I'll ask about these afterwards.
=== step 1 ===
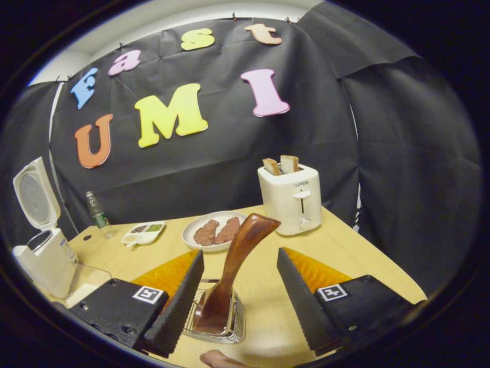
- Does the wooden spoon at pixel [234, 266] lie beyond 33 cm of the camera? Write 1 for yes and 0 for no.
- 0
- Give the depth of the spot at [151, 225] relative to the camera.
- About 57.9 cm.
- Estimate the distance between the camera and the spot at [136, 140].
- About 68.0 cm.
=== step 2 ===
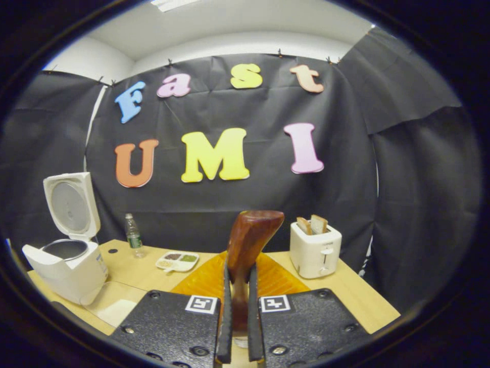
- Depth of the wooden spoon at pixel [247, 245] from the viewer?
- About 8.7 cm.
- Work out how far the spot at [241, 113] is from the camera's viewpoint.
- About 89.0 cm.
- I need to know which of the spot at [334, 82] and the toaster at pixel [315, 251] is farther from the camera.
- The spot at [334, 82].
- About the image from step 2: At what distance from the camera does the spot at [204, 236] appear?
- About 84.6 cm.
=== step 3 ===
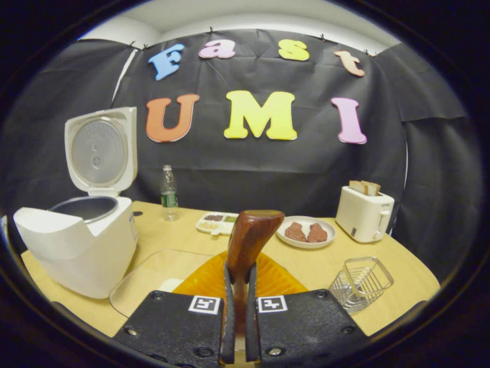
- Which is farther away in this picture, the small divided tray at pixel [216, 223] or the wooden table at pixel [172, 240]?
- The small divided tray.
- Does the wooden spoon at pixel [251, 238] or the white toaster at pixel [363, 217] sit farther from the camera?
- The white toaster.
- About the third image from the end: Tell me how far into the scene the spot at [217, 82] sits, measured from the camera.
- About 67.0 cm.
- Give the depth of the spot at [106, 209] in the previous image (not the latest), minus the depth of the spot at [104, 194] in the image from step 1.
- 11.5 cm.
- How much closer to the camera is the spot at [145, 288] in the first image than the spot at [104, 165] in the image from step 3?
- 24.0 cm.
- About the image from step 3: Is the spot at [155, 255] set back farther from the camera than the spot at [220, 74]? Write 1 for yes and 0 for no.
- 0
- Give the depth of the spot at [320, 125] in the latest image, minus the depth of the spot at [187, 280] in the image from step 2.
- 68.3 cm.
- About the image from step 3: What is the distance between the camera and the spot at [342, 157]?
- About 78.2 cm.
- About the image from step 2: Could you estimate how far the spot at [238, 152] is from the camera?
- About 87.3 cm.
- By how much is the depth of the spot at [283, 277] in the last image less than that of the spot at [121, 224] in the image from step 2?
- 72.9 cm.
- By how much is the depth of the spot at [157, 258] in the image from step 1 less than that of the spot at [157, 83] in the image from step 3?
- 38.7 cm.
